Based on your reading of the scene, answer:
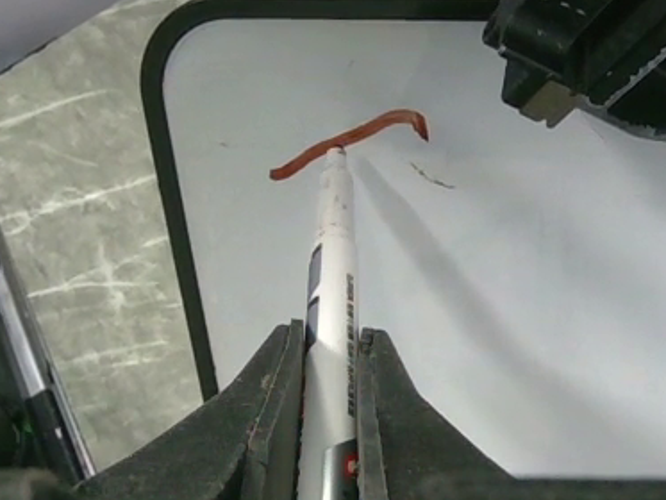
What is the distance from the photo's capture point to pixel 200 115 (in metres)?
0.193

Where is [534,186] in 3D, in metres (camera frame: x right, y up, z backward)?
(0.047, 0.015, -0.179)

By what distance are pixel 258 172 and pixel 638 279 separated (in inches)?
3.83

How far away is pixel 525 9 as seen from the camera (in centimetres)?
11.0

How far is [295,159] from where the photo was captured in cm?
19.3

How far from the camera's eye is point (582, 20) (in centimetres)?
11.0

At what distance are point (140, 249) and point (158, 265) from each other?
0.017m

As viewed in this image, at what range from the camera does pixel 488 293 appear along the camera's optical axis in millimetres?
197

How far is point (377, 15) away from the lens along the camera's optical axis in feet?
0.563

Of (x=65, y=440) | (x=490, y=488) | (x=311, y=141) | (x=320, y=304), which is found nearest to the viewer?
(x=490, y=488)

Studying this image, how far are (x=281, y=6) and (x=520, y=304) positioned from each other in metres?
0.093

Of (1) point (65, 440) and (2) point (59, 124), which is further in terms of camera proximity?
(2) point (59, 124)

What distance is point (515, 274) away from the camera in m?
0.192

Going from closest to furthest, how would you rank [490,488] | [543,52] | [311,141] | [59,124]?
[490,488], [543,52], [311,141], [59,124]

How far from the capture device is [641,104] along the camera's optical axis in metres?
0.134

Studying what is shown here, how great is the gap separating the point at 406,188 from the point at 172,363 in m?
0.283

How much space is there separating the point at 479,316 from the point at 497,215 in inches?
1.17

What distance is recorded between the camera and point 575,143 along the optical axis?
17.2 centimetres

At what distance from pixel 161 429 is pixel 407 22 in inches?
12.34

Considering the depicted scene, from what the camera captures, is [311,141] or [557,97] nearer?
[557,97]

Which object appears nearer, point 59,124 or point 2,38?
point 59,124

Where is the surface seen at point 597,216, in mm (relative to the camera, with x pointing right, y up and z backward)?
(62, 8, -179)

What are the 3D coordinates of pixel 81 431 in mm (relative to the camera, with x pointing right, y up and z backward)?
(-140, -101, -437)
